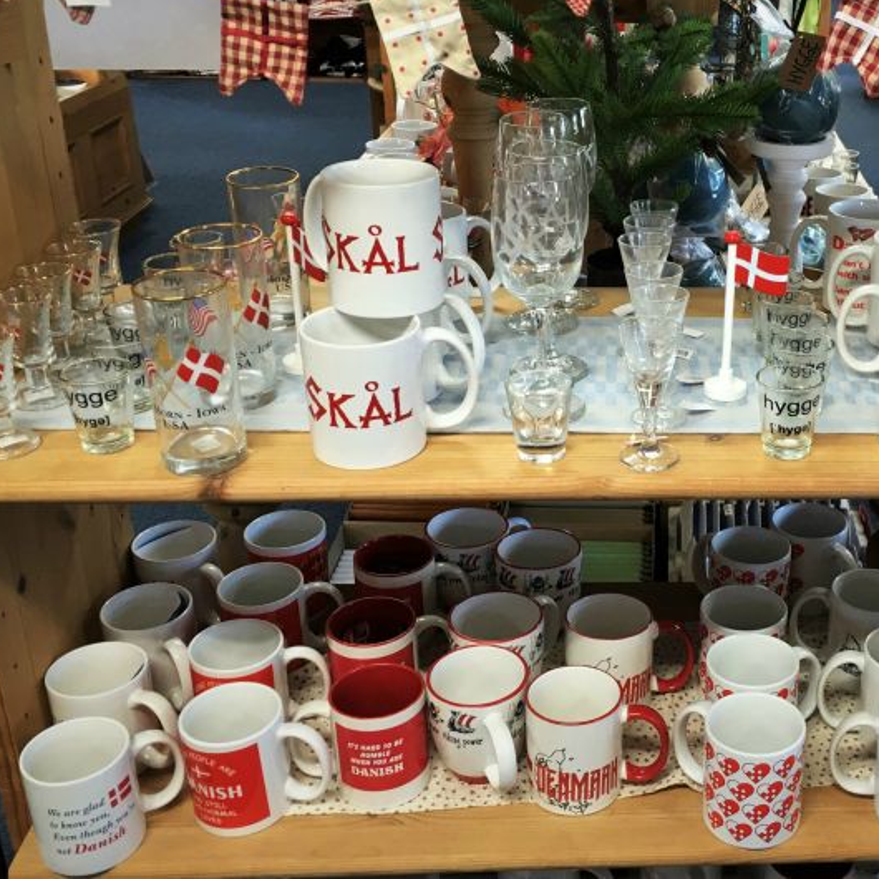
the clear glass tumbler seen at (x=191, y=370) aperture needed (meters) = 0.054
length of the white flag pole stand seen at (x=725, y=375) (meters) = 0.103
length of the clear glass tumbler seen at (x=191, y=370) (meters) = 0.128
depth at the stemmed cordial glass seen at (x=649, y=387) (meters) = 1.192
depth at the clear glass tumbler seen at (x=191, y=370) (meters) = 1.165
